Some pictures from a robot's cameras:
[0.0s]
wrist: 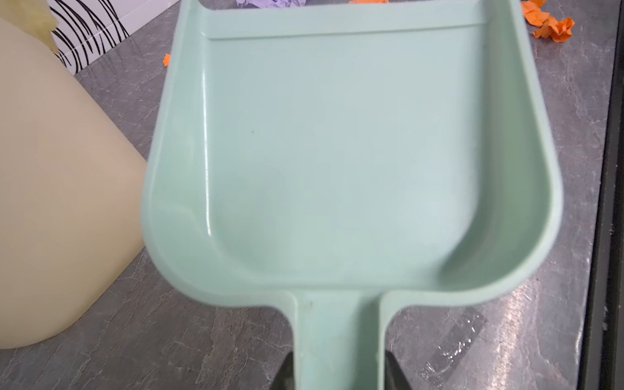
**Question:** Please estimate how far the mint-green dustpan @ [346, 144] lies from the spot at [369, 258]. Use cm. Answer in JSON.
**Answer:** {"result_cm": 4.6}

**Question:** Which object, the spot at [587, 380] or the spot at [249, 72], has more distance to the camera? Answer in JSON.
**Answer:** {"result": "spot at [587, 380]"}

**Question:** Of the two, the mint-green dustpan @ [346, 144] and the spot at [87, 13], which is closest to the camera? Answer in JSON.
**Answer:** {"result": "mint-green dustpan @ [346, 144]"}

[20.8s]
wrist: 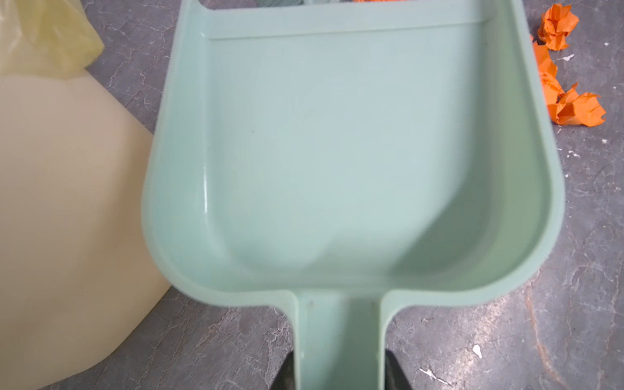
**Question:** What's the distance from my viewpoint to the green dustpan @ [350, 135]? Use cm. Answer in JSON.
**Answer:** {"result_cm": 12.4}

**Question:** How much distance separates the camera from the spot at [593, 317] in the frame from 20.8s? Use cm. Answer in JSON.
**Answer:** {"result_cm": 22.5}

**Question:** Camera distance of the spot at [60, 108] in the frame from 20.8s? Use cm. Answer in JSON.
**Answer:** {"result_cm": 11.6}

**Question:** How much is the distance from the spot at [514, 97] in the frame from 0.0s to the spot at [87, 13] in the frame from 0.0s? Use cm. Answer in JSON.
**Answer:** {"result_cm": 64.5}

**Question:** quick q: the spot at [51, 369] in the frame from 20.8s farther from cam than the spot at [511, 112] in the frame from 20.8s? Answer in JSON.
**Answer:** {"result": true}

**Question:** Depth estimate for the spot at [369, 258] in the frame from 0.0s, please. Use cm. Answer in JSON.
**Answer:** {"result_cm": 11.2}

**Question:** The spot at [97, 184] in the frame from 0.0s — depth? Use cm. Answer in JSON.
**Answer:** {"result_cm": 23.7}

